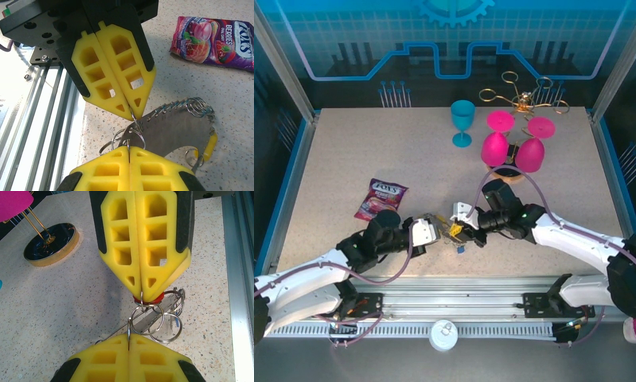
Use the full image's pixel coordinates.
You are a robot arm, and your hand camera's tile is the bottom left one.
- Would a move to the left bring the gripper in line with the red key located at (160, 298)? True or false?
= false
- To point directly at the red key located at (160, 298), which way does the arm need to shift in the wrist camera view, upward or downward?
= up
